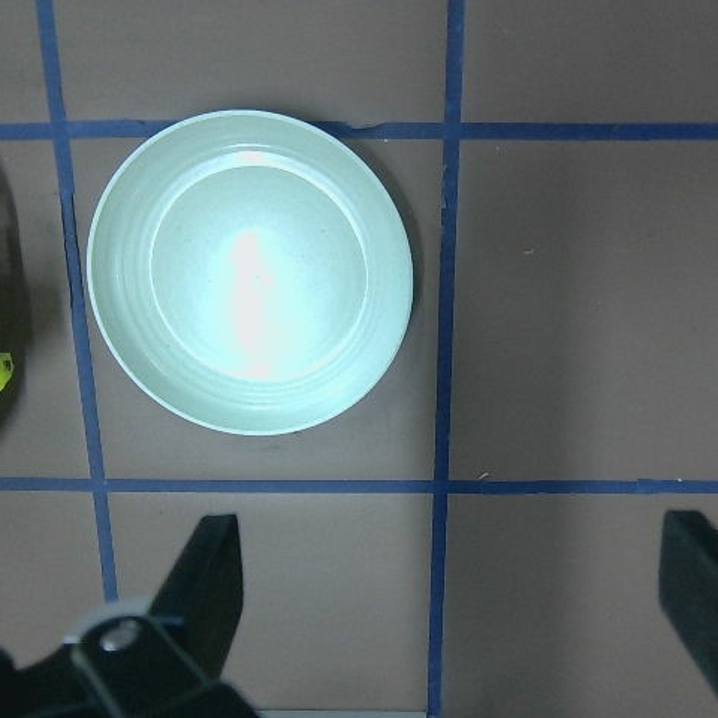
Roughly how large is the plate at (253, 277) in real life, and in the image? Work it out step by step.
True size ≈ 19.7 cm
Opposite edges: (87, 272), (412, 272)
Size in the image = 412 - 87 = 325 px
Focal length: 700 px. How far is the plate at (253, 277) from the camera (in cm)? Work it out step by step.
Distance = focal length × true size / size in the image = 700 × 19.7 / 325 = 42.4 cm
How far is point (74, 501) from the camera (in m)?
0.494
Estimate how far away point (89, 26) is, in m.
0.408
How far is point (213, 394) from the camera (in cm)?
45.8
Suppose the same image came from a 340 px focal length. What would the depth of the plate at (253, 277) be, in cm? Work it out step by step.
Distance = focal length × true size / size in the image = 340 × 19.7 / 325 = 20.6 cm
